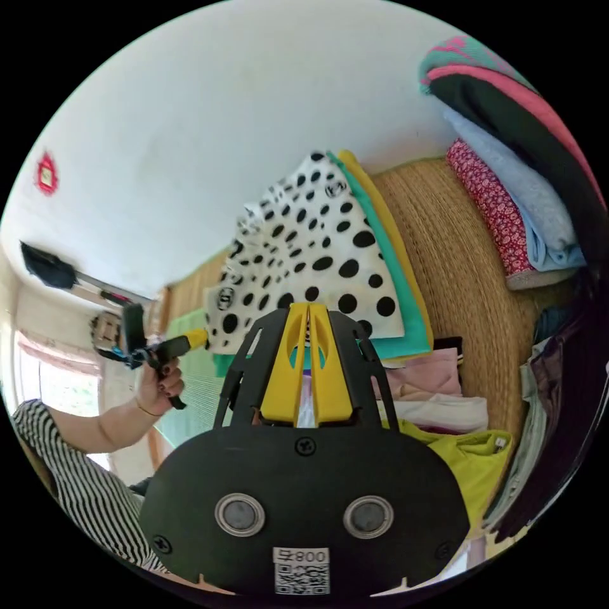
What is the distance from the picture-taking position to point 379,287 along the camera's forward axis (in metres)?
0.181

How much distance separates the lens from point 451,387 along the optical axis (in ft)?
0.633

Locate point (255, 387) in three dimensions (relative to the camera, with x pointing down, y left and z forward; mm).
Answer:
(32, 21, 66)

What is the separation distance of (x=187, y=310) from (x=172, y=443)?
646 millimetres

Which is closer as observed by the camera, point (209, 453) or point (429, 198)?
point (209, 453)

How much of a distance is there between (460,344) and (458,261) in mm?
169

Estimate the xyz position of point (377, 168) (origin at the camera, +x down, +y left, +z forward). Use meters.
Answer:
(-0.414, -0.210, 0.407)

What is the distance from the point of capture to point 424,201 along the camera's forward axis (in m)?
0.339

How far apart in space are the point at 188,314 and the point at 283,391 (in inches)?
31.11

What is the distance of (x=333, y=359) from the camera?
0.080 m

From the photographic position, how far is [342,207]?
23.0cm

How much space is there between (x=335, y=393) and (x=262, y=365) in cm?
3.4

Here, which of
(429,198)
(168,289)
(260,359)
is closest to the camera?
(260,359)

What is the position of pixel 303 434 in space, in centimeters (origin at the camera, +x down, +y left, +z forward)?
(3.9, 0.1, 4.7)

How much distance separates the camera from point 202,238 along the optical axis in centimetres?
59.1

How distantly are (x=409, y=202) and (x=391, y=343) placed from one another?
0.391m

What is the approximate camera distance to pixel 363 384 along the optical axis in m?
0.068

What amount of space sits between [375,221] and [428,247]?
19.4 centimetres

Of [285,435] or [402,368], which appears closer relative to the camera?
[285,435]

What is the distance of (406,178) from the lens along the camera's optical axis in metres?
0.375

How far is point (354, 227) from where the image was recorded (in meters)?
0.212

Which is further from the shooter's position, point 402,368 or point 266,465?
point 402,368

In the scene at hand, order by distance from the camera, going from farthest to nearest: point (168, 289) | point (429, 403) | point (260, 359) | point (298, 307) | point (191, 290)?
1. point (168, 289)
2. point (191, 290)
3. point (429, 403)
4. point (298, 307)
5. point (260, 359)
